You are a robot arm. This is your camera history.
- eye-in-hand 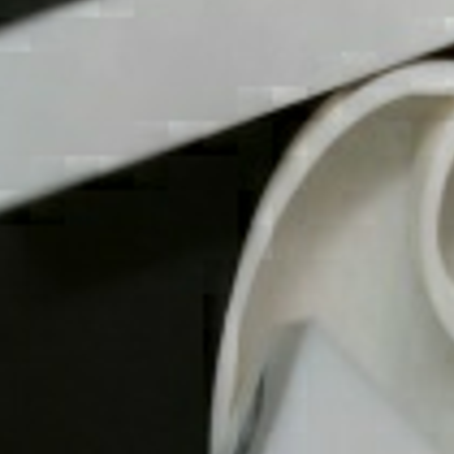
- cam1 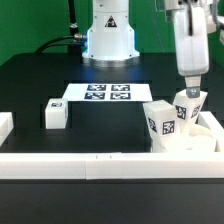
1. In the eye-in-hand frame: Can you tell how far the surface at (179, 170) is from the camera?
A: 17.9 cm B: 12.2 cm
A
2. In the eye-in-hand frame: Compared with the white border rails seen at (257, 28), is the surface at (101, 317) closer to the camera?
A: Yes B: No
B
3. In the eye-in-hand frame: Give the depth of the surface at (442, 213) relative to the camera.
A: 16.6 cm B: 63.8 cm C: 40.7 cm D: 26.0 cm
A
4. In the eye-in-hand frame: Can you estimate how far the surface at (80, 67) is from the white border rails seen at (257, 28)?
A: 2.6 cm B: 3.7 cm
B
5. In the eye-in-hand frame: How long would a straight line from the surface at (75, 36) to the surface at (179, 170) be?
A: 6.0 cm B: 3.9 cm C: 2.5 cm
B
